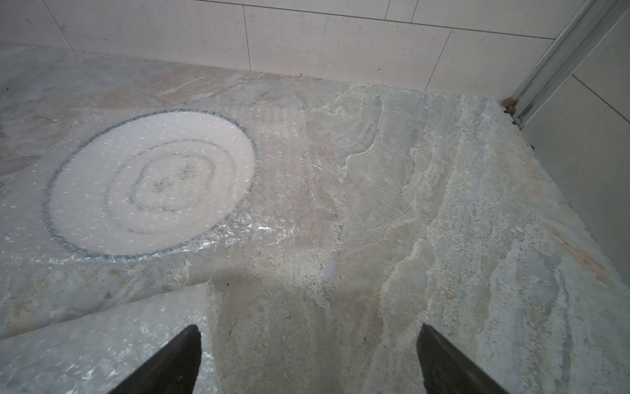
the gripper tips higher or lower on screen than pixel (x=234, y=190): lower
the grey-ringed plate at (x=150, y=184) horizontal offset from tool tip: 156 mm to the left
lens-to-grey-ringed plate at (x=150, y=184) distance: 215 mm
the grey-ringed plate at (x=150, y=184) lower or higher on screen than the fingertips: higher
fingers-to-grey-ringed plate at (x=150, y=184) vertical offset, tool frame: 6 mm up
